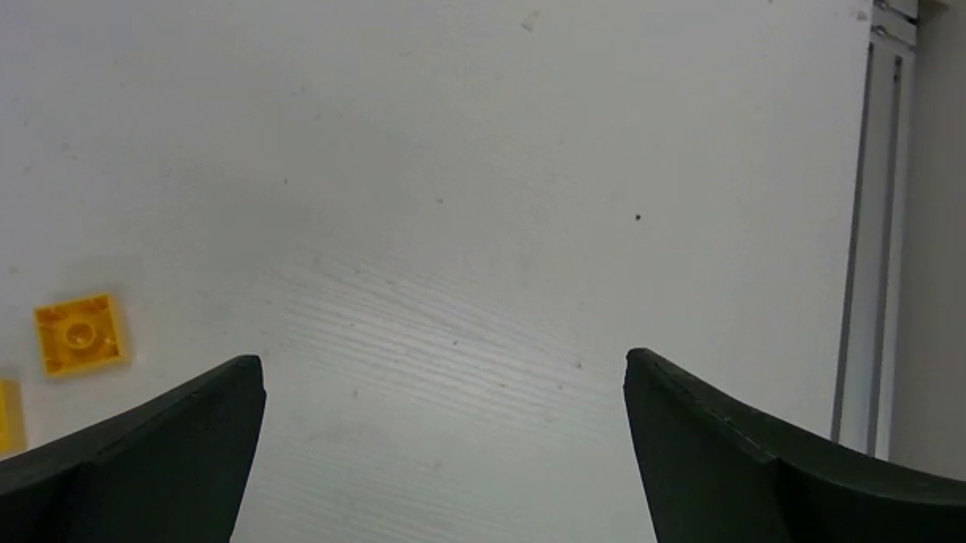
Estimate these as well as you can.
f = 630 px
Q1. Is the yellow brick seen at (83, 335) within a radius of 380 mm around the gripper fingertips? (Y/N)
A1. Y

